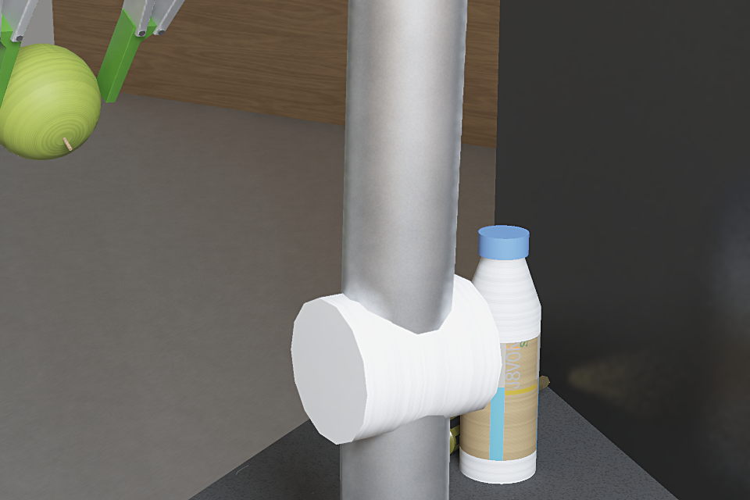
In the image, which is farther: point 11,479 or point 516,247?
point 11,479

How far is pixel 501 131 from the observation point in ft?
3.776

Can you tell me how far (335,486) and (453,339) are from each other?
274mm

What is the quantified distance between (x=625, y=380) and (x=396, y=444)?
0.316 metres

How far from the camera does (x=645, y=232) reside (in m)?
0.940

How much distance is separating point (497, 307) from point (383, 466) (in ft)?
0.762

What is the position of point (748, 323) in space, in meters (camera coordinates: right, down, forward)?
(0.198, 0.039, 0.834)

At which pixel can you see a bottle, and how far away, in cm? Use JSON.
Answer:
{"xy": [514, 406], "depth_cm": 93.5}

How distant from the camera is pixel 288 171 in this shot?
5.126 m

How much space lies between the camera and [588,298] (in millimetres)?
1027

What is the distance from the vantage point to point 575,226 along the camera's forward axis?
3.405 ft

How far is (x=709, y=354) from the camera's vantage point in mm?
877

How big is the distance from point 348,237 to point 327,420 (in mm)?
85

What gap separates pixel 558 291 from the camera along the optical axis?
3.519ft

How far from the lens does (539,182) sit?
1.090m

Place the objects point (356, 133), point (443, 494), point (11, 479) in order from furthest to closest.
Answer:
point (11, 479) > point (443, 494) > point (356, 133)

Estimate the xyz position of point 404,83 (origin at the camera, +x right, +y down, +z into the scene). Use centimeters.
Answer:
(1.2, -6.9, 65.2)

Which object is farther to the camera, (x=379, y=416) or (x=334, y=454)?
(x=334, y=454)
